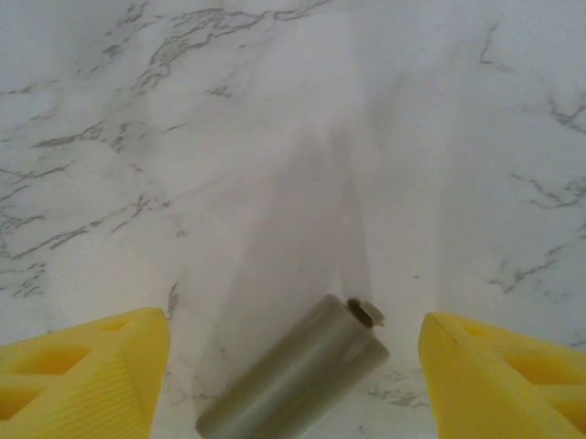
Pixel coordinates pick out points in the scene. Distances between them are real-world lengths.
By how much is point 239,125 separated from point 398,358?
84mm

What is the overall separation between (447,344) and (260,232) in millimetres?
57

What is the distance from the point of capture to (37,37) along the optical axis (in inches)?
4.35

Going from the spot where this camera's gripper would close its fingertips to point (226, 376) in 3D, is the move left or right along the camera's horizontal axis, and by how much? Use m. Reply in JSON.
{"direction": "left", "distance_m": 0.020}

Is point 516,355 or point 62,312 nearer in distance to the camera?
point 516,355

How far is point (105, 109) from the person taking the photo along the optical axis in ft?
0.358

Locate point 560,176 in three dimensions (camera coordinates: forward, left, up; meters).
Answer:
(0.108, -0.082, 0.013)

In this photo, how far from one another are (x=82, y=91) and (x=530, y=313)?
151 mm

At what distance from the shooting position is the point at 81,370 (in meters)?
0.062

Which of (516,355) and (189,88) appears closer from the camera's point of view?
(516,355)

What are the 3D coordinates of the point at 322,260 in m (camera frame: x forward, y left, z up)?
(0.106, -0.009, -0.013)

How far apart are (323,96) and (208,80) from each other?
1.41 inches

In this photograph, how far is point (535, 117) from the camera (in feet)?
0.359

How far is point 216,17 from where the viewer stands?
0.364 ft

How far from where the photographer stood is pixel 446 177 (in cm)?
10.8

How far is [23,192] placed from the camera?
107 millimetres

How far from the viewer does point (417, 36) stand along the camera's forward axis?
0.364 feet

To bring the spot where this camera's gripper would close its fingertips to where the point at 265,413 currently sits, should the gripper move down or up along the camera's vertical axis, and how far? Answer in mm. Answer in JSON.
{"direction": "down", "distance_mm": 23}

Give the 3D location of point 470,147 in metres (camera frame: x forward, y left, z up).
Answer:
(0.109, -0.054, 0.021)

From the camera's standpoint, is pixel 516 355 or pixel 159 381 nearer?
pixel 516 355

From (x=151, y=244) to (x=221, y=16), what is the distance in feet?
0.242

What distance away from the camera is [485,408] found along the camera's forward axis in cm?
6.4

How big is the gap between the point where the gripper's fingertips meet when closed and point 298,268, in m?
0.018

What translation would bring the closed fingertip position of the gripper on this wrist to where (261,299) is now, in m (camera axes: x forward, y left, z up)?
(0.010, 0.010, 0.006)

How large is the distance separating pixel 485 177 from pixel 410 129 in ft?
0.089
